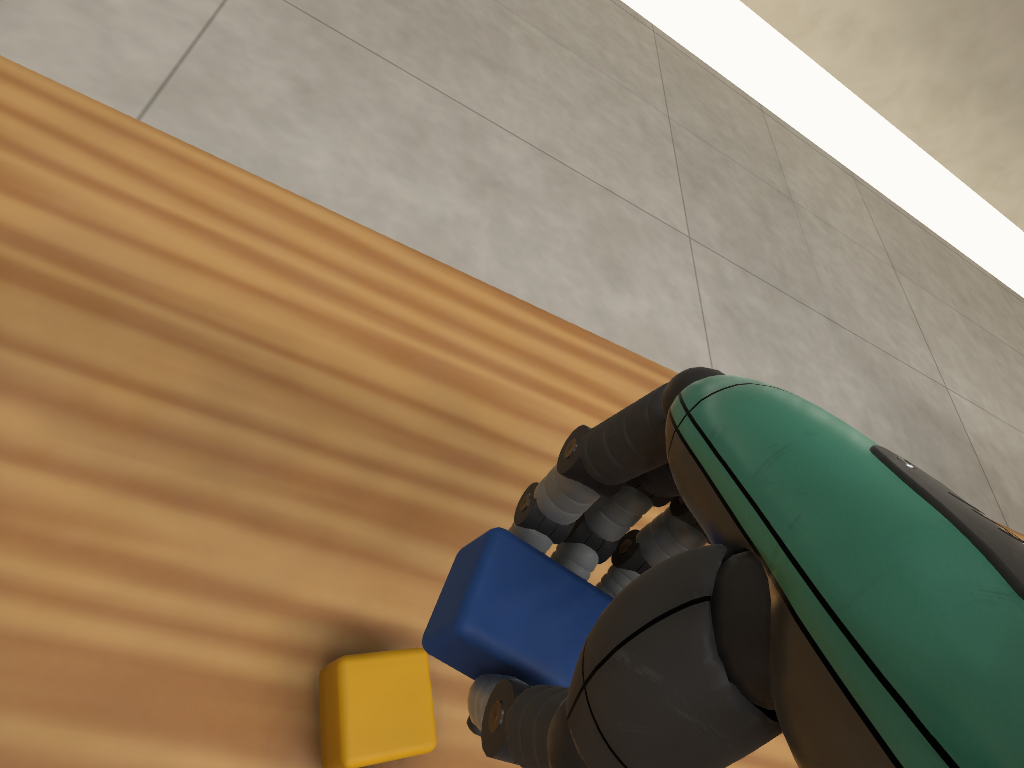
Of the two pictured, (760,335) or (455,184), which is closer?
(455,184)

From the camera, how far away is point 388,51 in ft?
6.931

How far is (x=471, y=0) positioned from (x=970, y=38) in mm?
5098

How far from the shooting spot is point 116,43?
151.4 centimetres

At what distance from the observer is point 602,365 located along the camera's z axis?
1.575ft

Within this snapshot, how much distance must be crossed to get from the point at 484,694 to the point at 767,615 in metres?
0.097

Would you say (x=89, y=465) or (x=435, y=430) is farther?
(x=435, y=430)

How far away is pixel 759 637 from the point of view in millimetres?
86

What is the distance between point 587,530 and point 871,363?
126.28 inches

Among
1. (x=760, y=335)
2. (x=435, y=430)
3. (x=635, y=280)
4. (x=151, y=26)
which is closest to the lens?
(x=435, y=430)

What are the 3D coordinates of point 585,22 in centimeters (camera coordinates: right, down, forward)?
(36.9, -181.4, 318.0)

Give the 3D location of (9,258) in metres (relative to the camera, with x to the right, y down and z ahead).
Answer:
(-0.230, -0.057, 0.290)

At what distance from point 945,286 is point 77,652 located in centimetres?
510.0

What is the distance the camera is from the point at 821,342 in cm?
277.1

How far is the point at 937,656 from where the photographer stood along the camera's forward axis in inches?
2.63

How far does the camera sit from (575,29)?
10.057ft

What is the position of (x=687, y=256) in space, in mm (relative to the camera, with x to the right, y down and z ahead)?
(695, -505, 2510)

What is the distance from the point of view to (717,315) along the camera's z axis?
2.401m

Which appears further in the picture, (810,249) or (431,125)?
(810,249)

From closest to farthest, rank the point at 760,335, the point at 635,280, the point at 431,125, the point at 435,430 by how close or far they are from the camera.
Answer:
1. the point at 435,430
2. the point at 431,125
3. the point at 635,280
4. the point at 760,335

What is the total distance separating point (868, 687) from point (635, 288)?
2.186 meters

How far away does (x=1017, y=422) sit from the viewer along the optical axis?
363.0 cm

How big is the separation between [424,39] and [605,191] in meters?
0.850
